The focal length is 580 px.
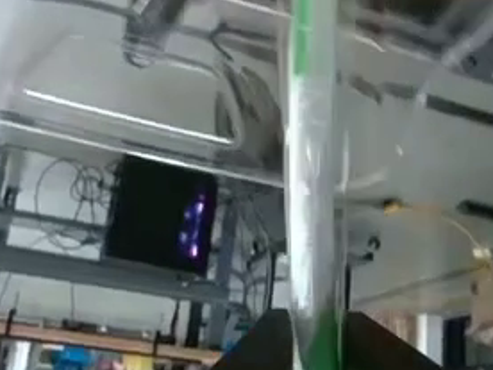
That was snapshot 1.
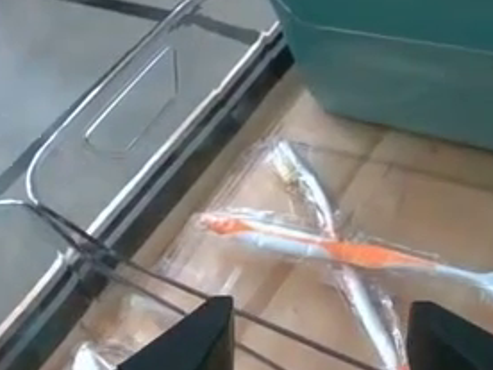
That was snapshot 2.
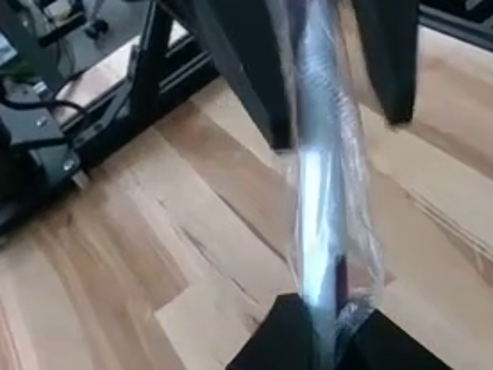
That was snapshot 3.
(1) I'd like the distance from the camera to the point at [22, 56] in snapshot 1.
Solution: 265 millimeters
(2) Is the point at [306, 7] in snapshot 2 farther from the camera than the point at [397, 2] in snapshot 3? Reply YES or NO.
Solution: YES
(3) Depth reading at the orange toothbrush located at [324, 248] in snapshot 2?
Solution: 302 millimeters
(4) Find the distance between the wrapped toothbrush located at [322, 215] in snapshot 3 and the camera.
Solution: 97 millimeters
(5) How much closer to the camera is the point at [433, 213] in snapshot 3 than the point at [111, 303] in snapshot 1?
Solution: 2340 millimeters
